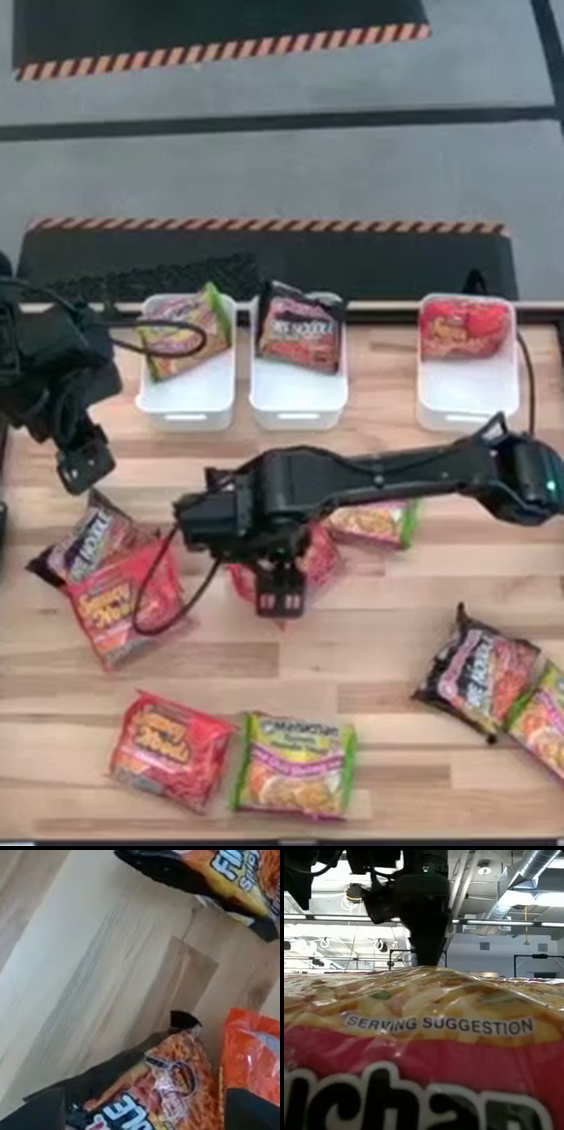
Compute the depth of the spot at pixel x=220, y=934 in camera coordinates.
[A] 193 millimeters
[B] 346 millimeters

[B]

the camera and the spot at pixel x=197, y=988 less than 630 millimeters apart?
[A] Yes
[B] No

[A]

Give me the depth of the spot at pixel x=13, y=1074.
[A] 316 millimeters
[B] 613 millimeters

[A]

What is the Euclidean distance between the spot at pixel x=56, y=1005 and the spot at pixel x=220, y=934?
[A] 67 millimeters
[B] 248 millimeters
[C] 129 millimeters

[C]

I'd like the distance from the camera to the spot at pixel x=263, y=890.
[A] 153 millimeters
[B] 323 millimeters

[B]

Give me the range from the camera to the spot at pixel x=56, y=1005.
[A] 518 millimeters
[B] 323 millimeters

[B]

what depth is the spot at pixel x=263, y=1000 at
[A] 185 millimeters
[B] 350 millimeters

[B]

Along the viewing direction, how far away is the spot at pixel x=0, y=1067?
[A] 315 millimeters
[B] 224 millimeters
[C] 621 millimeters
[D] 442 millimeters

[A]

